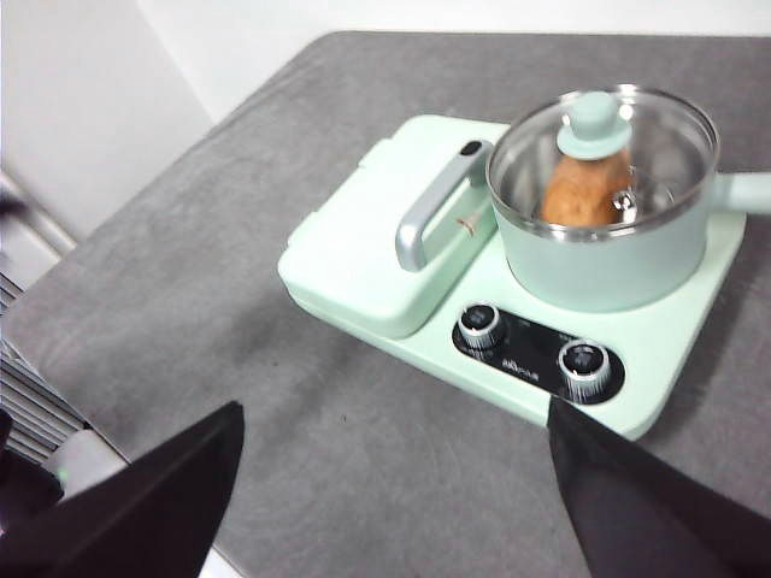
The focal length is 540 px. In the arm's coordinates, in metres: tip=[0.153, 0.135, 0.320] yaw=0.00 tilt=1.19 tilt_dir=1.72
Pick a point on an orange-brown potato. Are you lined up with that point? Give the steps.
Orange-brown potato: pixel (582, 187)
Going straight down, the gripper lands: below the picture
Error right in the picture ≈ 0.085 m
Error up in the picture ≈ 0.262 m
Picture right, in the arm's axes = (cos(yaw), sin(yaw)) = (cos(0.00), sin(0.00)) = (1.000, 0.000)
Picture up, in the arm's axes = (-sin(yaw), cos(yaw)) = (0.000, 1.000)
Move = error right · picture right + error up · picture up = 0.085 · (1.000, 0.000) + 0.262 · (0.000, 1.000) = (0.085, 0.262) m
Target = tip + move = (0.153, 0.135) + (0.085, 0.262) = (0.238, 0.397) m
Length of the move = √(0.085² + 0.262²) = 0.275 m
Lined up (within 0.02 m)? 0.275 ≥ 0.02, so no
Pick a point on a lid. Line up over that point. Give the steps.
Lid: pixel (667, 135)
Going straight down, the gripper lands: below the picture
Error right in the picture ≈ 0.156 m
Error up in the picture ≈ 0.303 m
Picture right, in the arm's axes = (cos(yaw), sin(yaw)) = (cos(0.00), sin(0.00)) = (1.000, 0.000)
Picture up, in the arm's axes = (-sin(yaw), cos(yaw)) = (0.000, 1.000)
Move = error right · picture right + error up · picture up = 0.156 · (1.000, 0.000) + 0.303 · (0.000, 1.000) = (0.156, 0.303) m
Target = tip + move = (0.153, 0.135) + (0.156, 0.303) = (0.309, 0.438) m
Length of the move = √(0.156² + 0.303²) = 0.341 m
Lined up before moving (within 0.02 m)? 0.341 ≥ 0.02, so no
